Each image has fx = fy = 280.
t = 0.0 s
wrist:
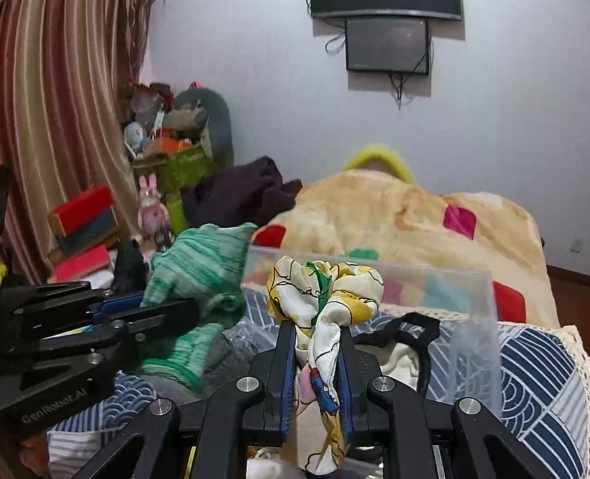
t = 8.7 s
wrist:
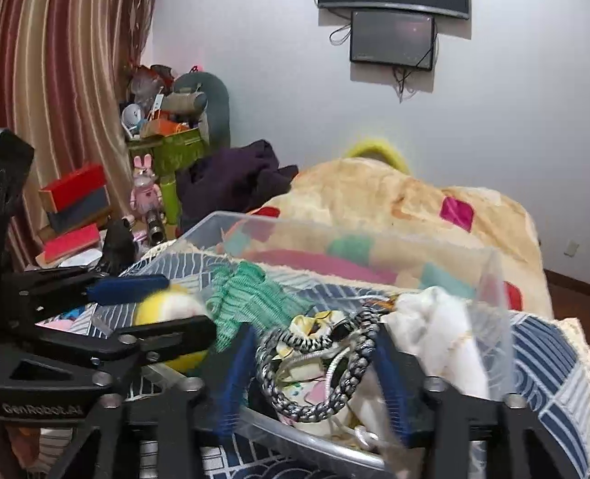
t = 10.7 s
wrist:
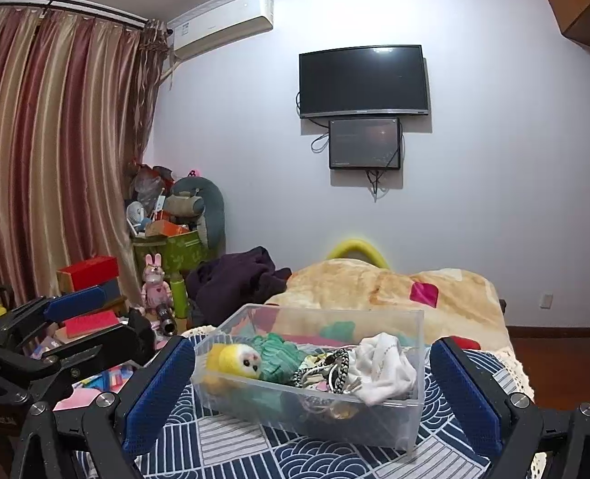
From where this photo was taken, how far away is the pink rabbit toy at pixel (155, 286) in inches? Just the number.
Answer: 43.2
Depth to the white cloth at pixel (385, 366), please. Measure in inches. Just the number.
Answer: 8.4
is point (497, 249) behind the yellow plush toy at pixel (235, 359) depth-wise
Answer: yes
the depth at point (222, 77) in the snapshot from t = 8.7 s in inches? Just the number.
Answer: 60.7
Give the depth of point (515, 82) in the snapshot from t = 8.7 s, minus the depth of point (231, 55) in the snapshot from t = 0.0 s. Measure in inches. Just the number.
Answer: -22.2
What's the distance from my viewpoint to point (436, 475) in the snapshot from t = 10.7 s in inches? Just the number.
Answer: 6.1
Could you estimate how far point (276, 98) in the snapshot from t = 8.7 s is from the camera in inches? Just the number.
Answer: 58.5
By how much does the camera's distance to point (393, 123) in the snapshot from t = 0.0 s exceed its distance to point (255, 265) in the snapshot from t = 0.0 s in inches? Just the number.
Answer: 39.5
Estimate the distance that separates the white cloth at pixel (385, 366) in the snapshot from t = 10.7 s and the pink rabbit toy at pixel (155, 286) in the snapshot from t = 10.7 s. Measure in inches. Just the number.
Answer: 44.0
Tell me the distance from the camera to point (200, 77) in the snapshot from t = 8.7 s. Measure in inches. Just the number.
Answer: 59.0
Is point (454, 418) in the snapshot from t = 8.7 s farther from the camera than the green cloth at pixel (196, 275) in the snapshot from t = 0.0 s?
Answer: no
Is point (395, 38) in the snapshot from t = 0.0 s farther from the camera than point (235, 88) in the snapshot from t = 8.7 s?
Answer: no
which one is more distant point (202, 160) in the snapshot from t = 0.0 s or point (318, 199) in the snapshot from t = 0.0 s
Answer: point (202, 160) in the snapshot from t = 0.0 s
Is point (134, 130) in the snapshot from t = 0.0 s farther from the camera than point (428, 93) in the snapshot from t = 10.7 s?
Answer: yes
